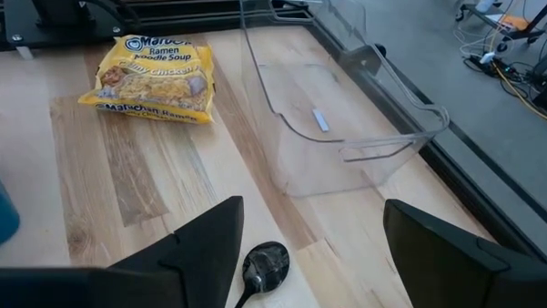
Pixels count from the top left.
Query: Tell me how to nudge the arm so it's aiming right at the yellow ramen packet at (155,85). A rough figure will do.
Result: left by 16 centimeters / up by 2 centimeters
Query: Break down the path from the hand to the black spoon at (266,263) into its three gripper-frame parts. A rough figure will do.
Result: left by 3 centimeters / down by 12 centimeters / forward by 12 centimeters
